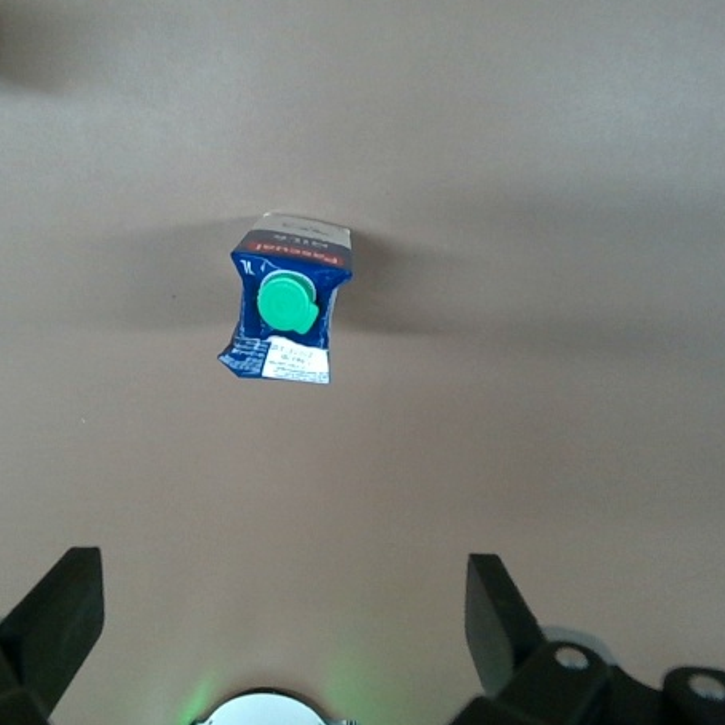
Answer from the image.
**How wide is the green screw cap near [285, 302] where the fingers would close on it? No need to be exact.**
The width of the green screw cap near [285, 302] is 3 cm.

